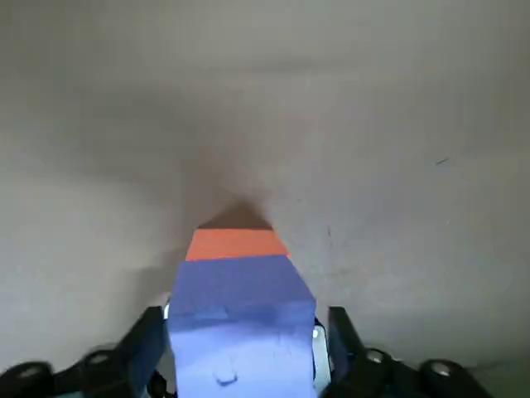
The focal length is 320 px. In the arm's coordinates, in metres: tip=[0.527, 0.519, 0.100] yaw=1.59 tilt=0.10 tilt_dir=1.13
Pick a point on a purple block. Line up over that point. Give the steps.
Purple block: at (242, 318)
Going straight down, the gripper lands at: (248, 312)
Gap right in the image ~ -0.003 m
Gap up in the image ~ 0.018 m
Image right, in the arm's axes = (cos(yaw), sin(yaw)) = (cos(1.59), sin(1.59)) = (-0.019, 1.000)
Image up, in the arm's axes = (-sin(yaw), cos(yaw)) = (-1.000, -0.019)
Move = gap right * image right + gap up * image up = -0.003 * (-0.019, 1.000) + 0.018 * (-1.000, -0.019) = (-0.018, -0.003) m
New position = tip + move = (0.527, 0.519) + (-0.018, -0.003) = (0.509, 0.516) m
Distance to move = sqrt((-0.018)**2 + (-0.003)**2) = 0.018 m
Lined up to begin with (within 0.02 m)? 0.018 < 0.02, so yes
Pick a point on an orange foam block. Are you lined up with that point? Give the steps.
Orange foam block: at (210, 244)
Going straight down, the gripper lands at: (248, 312)
Gap right in the image ~ -0.021 m
Gap up in the image ~ 0.020 m
Image right, in the arm's axes = (cos(yaw), sin(yaw)) = (cos(1.59), sin(1.59)) = (-0.019, 1.000)
Image up, in the arm's axes = (-sin(yaw), cos(yaw)) = (-1.000, -0.019)
Move = gap right * image right + gap up * image up = -0.021 * (-0.019, 1.000) + 0.020 * (-1.000, -0.019) = (-0.020, -0.021) m
New position = tip + move = (0.527, 0.519) + (-0.020, -0.021) = (0.507, 0.498) m
Distance to move = sqrt((-0.020)**2 + (-0.021)**2) = 0.029 m
Lined up (within 0.02 m)? 0.029 >= 0.02, so no
